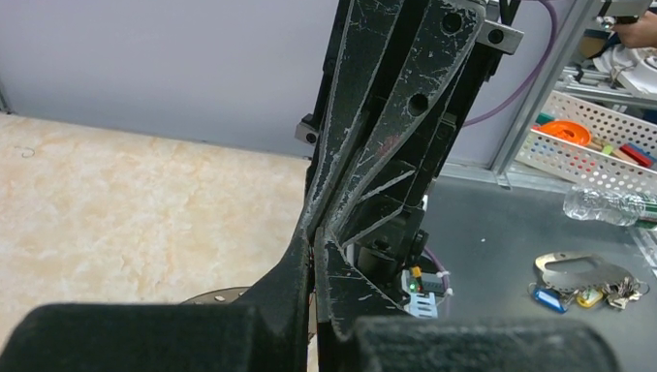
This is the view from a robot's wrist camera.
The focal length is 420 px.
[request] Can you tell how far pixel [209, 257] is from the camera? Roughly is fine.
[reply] 60 cm
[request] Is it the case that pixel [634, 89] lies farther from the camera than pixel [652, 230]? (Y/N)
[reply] Y
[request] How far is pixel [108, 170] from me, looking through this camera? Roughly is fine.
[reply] 70 cm
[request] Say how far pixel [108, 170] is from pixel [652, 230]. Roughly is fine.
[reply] 97 cm
